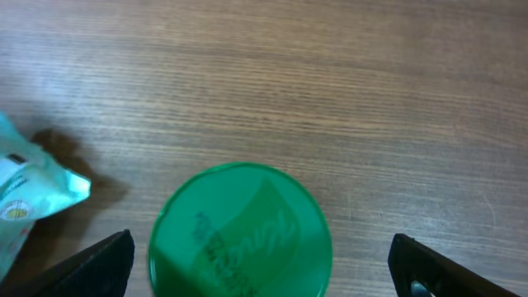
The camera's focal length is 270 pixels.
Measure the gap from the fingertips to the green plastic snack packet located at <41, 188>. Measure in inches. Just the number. 5.0
